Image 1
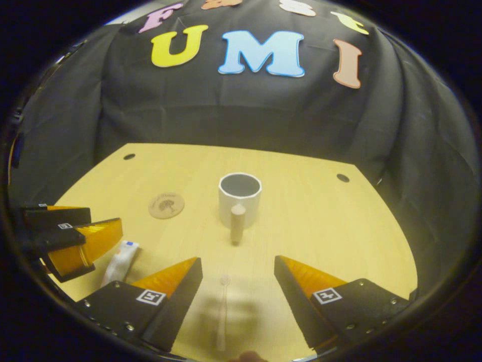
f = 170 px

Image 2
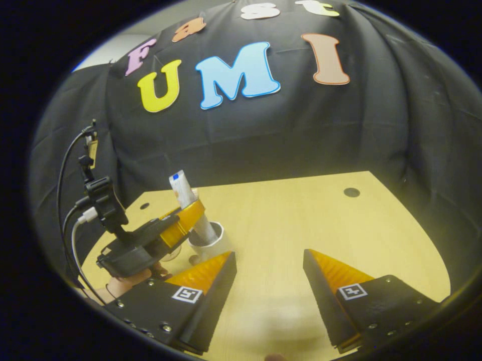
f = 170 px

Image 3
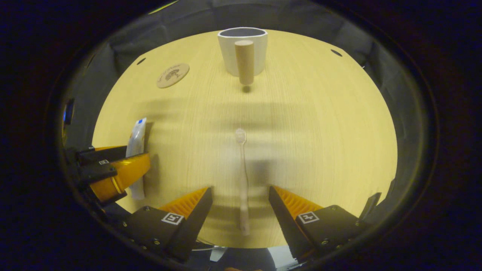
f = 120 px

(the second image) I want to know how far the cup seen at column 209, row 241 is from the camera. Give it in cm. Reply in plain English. The depth of the cup seen at column 209, row 241 is 26.4 cm.
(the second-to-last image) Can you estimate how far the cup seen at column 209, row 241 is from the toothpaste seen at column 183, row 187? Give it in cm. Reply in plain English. The Euclidean distance from the toothpaste seen at column 183, row 187 to the cup seen at column 209, row 241 measures 11.6 cm.
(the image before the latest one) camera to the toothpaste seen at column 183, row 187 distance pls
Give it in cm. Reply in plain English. The distance between the lens and the toothpaste seen at column 183, row 187 is 23.3 cm.
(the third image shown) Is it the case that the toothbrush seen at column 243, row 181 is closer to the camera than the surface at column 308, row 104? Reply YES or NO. YES.
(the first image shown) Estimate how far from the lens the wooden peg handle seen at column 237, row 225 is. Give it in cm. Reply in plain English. Relative to the camera, the wooden peg handle seen at column 237, row 225 sits at a depth of 23.2 cm.
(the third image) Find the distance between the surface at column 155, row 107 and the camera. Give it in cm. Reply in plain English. In camera coordinates, the surface at column 155, row 107 has a depth of 18.7 cm.
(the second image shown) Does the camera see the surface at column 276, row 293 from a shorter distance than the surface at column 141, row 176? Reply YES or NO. YES.
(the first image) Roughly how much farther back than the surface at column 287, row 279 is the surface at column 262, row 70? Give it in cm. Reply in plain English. Measured from the camera, the surface at column 262, row 70 sits behind the surface at column 287, row 279 by 39.7 cm.
